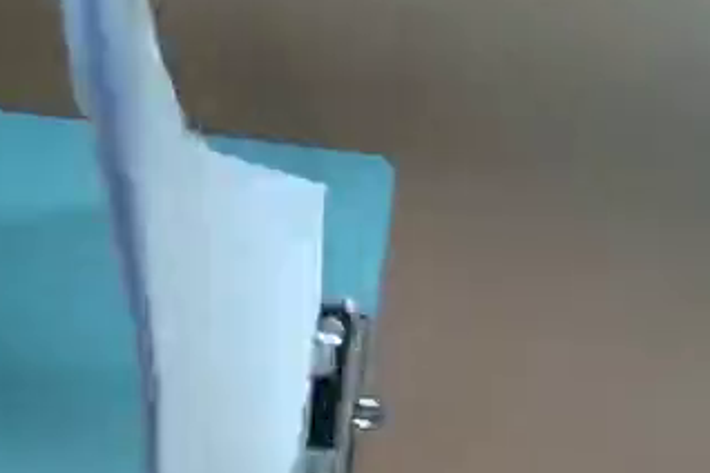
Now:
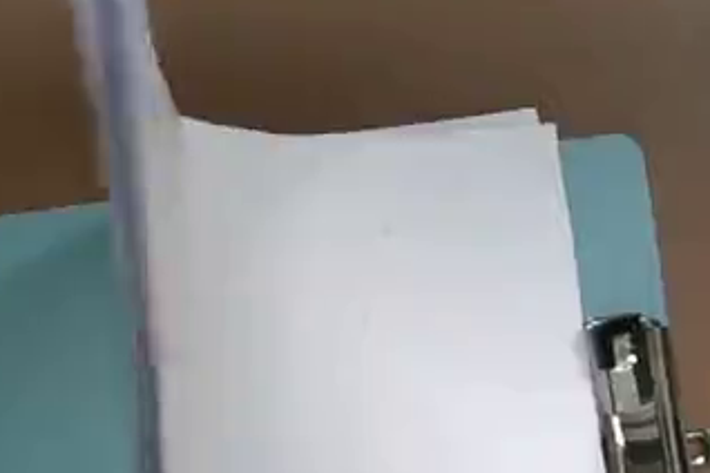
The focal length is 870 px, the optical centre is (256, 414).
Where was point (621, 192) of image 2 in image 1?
[367, 206]
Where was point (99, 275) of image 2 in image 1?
out of view
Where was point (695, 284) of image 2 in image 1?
[404, 291]
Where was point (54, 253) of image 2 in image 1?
out of view
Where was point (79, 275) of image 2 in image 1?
out of view
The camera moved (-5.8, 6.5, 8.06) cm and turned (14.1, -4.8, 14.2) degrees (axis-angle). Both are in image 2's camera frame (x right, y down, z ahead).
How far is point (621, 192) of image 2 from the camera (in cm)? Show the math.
Same point in image 1: (367, 206)
Lens distortion: small
Corrected for the turn = (367, 206) rotated by (-14.1, 4.8, -14.2) degrees = (409, 392)
Shift in x = 409 - 621 = -212 px
Pixels from centre = 409 - 256 = 153 px
Depth = (focal length × move right - pixels from centre × move ahead) / shift = (870 × (-5.8) - 153 × 8.06) / (-212) = (-5046 - 1233.18) / (-212) = -6279.18 / (-212) = 29.6 cm
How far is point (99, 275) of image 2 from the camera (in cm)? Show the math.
Same point in image 1: out of view, so can't triangulate
Depth ≈ 28.1 cm
